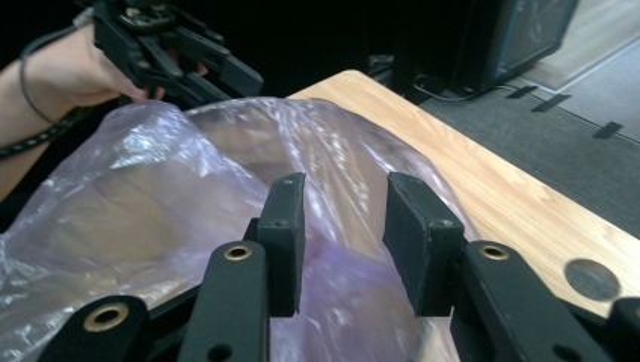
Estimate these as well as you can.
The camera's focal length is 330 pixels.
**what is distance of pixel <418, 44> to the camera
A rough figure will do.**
It's roughly 1.5 m from the lens.

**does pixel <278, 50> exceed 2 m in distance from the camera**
no

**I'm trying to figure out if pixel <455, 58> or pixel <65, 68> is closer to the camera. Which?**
Closer: pixel <65, 68>

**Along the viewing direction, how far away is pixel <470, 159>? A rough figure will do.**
Its depth is about 0.5 m.

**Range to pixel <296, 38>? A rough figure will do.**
The camera is 1.4 m from pixel <296, 38>.

